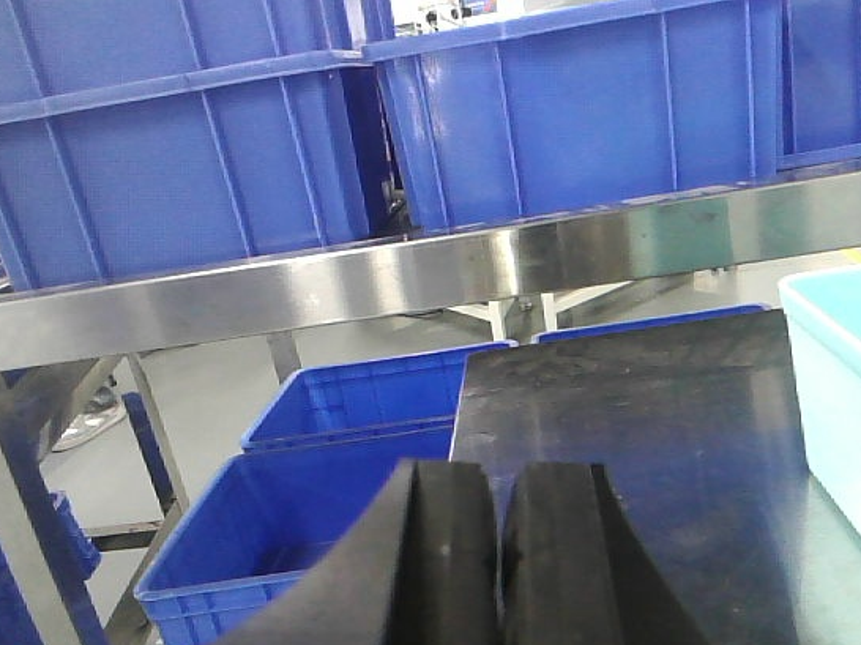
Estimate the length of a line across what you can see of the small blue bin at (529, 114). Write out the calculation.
Actual size ≈ 32.2 cm
Opposite edges: (393, 137), (779, 74)
Size in the image = sqrt((779 - 393)^2 + (137 - 74)^2) = 391 px
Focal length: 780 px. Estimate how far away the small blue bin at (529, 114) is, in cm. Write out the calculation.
Depth = focal length * actual size / size in the image = 780 * 32.2 / 391 = 64.2 cm
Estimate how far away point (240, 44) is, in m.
0.633
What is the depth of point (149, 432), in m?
1.444
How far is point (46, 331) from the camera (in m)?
0.663
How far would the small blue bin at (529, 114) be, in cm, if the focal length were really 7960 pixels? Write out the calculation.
Depth = focal length * actual size / size in the image = 7960 * 32.2 / 391 = 655.5 cm
